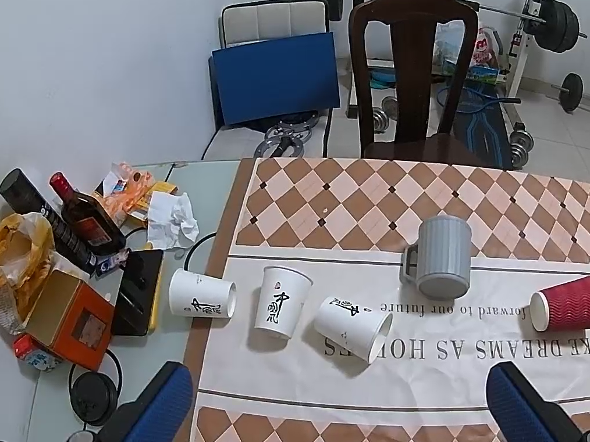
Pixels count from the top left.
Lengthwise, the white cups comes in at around 90 mm.
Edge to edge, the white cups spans 62 mm.
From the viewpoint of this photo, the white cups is 465 mm away.
